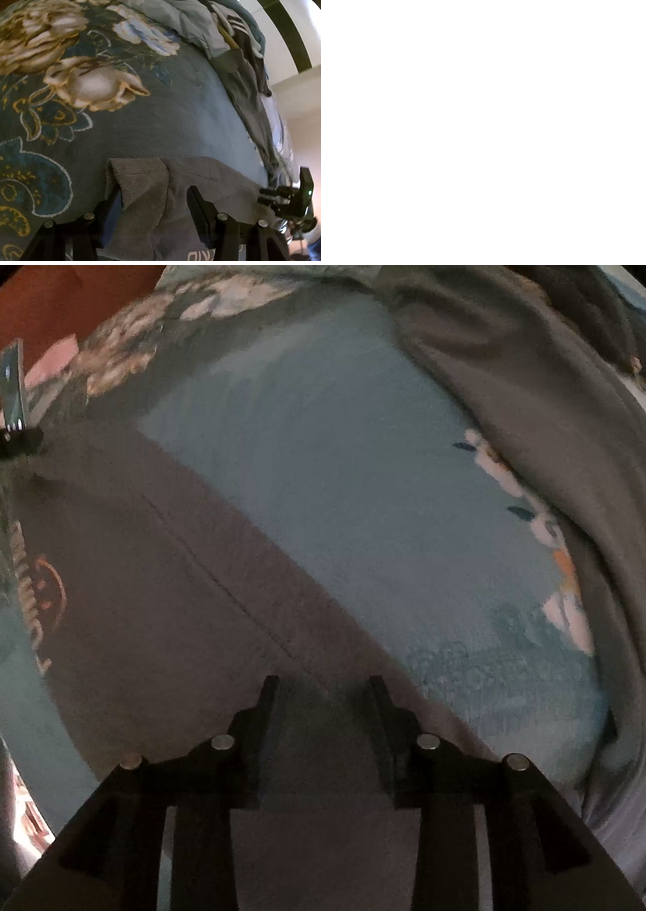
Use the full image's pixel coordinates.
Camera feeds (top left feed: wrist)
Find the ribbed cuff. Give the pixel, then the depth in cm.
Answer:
[142, 189], 12.8 cm

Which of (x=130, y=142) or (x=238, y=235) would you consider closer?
(x=238, y=235)

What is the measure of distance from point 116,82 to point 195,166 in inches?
6.07

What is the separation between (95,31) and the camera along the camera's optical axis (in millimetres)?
177

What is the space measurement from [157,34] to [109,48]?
14.1cm

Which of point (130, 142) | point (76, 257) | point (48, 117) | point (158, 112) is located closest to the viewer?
point (76, 257)

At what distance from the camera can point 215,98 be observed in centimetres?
30.2

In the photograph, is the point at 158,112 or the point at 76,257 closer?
the point at 76,257

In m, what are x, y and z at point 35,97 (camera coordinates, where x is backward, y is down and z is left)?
(-0.104, -0.039, 0.126)

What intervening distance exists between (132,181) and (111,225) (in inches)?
2.12

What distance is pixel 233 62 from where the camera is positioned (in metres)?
0.326

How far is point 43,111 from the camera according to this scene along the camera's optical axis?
107mm

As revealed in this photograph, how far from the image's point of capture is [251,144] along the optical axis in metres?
0.367

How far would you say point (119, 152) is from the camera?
0.141 m

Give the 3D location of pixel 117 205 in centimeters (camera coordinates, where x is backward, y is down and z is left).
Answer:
(-9.0, 5.4, 3.1)

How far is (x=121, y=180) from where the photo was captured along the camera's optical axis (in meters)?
0.116

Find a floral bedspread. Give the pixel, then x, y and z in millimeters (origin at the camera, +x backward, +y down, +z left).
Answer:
(41, 125), at (-102, -9, 111)

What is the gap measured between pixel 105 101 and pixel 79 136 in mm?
52

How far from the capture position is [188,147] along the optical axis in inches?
7.89
